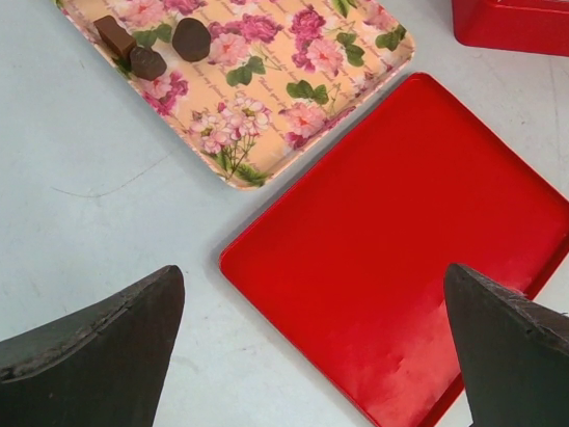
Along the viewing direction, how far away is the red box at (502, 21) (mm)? 385 mm.
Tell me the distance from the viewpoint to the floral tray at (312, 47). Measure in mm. 395 mm.
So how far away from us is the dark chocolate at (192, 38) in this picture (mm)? Around 362 mm.
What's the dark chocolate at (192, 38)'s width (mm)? My estimate is 31 mm.
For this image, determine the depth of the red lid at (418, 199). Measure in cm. It's roughly 37.5 cm from the lens.
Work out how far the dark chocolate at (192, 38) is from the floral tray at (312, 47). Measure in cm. Approximately 10.2 cm.
